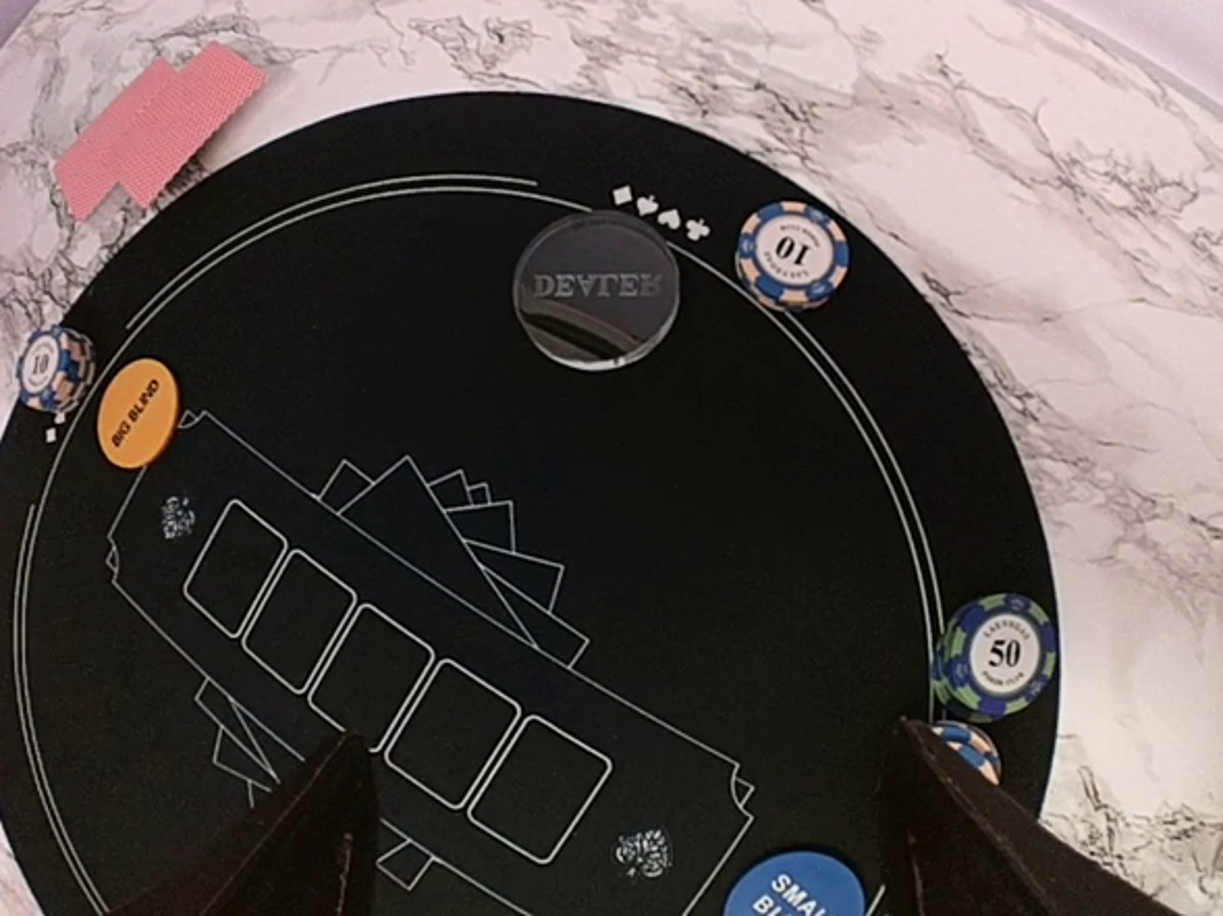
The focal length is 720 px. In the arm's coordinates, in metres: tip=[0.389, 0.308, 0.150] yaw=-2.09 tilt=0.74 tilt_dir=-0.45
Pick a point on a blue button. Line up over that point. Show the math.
Blue button: at (802, 883)
Spot straight below the gripper: (655, 687)
Error right in the image: about 0.049 m
Error up in the image: about -0.071 m
Image right, in the arm's axes = (cos(yaw), sin(yaw)) = (cos(-2.09), sin(-2.09)) = (-0.496, -0.868)
Image up, in the arm's axes = (-sin(yaw), cos(yaw)) = (0.868, -0.496)
Move = error right * image right + error up * image up = 0.049 * (-0.496, -0.868) + (-0.071) * (0.868, -0.496) = (-0.086, -0.007) m
New position = tip + move = (0.389, 0.308) + (-0.086, -0.007) = (0.303, 0.301) m
Distance to move = sqrt((-0.086)^2 + (-0.007)^2) = 0.086 m
Lined up before the move (within 0.02 m)? 0.086 >= 0.02, so no
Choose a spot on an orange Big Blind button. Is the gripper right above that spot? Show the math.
Orange Big Blind button: at (138, 408)
Spot straight below the gripper: (655, 687)
Error right in the image: about -0.220 m
Error up in the image: about 0.102 m
Image right, in the arm's axes = (cos(yaw), sin(yaw)) = (cos(-2.09), sin(-2.09)) = (-0.496, -0.868)
Image up, in the arm's axes = (-sin(yaw), cos(yaw)) = (0.868, -0.496)
Move = error right * image right + error up * image up = -0.220 * (-0.496, -0.868) + 0.102 * (0.868, -0.496) = (0.198, 0.140) m
New position = tip + move = (0.389, 0.308) + (0.198, 0.140) = (0.587, 0.448) m
Distance to move = sqrt(0.198^2 + 0.140^2) = 0.242 m
Lined up (within 0.02 m)? 0.242 >= 0.02, so no
